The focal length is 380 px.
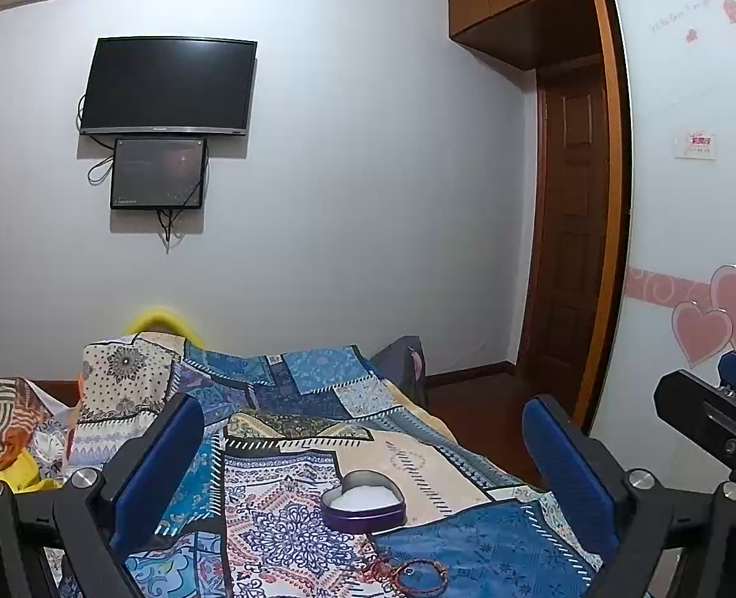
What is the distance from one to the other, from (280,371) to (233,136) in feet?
3.411

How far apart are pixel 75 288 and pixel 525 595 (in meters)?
1.739

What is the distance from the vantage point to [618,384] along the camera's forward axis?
1.119 m

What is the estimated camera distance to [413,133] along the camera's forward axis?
180.0 centimetres

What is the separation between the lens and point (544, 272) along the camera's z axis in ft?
6.983

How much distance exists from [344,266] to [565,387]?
143.7 centimetres

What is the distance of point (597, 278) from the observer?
1768mm

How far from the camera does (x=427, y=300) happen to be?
2.042 metres

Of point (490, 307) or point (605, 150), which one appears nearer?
point (605, 150)

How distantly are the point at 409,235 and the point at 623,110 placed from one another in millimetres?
1190

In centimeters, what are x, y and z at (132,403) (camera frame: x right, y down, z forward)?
(-46.1, 20.9, 62.7)

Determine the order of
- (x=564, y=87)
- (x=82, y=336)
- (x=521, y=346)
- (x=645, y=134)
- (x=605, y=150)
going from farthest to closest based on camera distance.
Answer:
(x=521, y=346)
(x=564, y=87)
(x=605, y=150)
(x=82, y=336)
(x=645, y=134)

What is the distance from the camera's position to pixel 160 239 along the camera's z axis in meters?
1.404

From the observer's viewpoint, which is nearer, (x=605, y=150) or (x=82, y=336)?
(x=82, y=336)

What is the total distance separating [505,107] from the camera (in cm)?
203.0

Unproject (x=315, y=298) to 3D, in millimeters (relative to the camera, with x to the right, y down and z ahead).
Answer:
(-242, -4, 1753)

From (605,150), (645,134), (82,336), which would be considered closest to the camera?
(645,134)

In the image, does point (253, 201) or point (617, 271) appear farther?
point (253, 201)

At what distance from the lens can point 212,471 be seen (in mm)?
448

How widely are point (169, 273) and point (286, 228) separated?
1.809ft

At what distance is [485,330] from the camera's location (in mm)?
2292

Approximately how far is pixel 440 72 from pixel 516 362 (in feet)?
6.044

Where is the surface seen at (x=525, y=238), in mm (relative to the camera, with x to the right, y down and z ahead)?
(997, -379, 2252)
